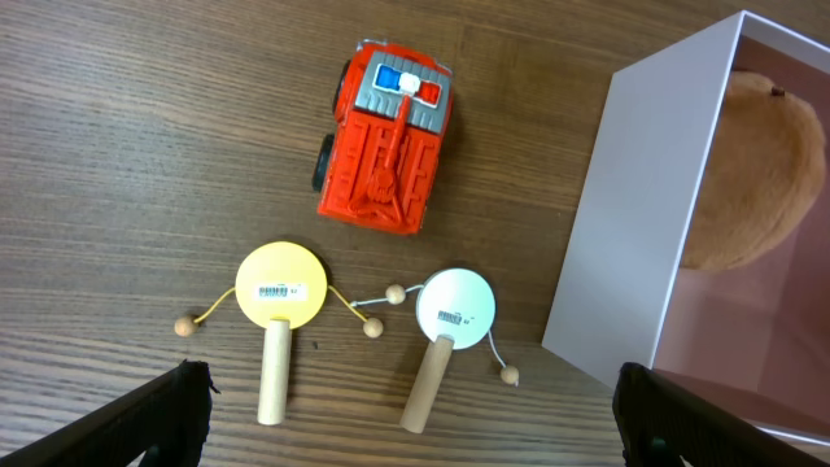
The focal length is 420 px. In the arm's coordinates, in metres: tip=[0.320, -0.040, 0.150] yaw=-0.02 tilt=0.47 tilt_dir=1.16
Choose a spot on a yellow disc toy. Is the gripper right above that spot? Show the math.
Yellow disc toy: pixel (280, 287)
Going straight down, the gripper lands at: (361, 282)
Gap right in the image ~ -0.046 m
Gap up in the image ~ -0.001 m
Image right, in the arm's axes = (cos(yaw), sin(yaw)) = (cos(-0.02), sin(-0.02)) = (1.000, -0.020)
Image up, in the arm's axes = (-sin(yaw), cos(yaw)) = (0.020, 1.000)
Move = gap right * image right + gap up * image up = -0.046 * (1.000, -0.020) + (-0.001) * (0.020, 1.000) = (-0.046, 0.000) m
Goal = tip + move = (0.320, -0.040) + (-0.046, 0.000) = (0.274, -0.040) m
Length of the move = sqrt((-0.046)**2 + 0.000**2) = 0.046 m
Lined up (within 0.02 m)? 0.046 >= 0.02, so no
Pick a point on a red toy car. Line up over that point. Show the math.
Red toy car: pixel (372, 179)
Going straight down, the gripper lands at: (361, 282)
Gap right in the image ~ -0.001 m
Gap up in the image ~ 0.054 m
Image right, in the arm's axes = (cos(yaw), sin(yaw)) = (cos(-0.02), sin(-0.02)) = (1.000, -0.020)
Image up, in the arm's axes = (-sin(yaw), cos(yaw)) = (0.020, 1.000)
Move = gap right * image right + gap up * image up = -0.001 * (1.000, -0.020) + 0.054 * (0.020, 1.000) = (0.000, 0.054) m
Goal = tip + move = (0.320, -0.040) + (0.000, 0.054) = (0.320, 0.014) m
Length of the move = sqrt(0.000**2 + 0.054**2) = 0.054 m
Lined up before moving (within 0.02 m)? 0.054 >= 0.02, so no
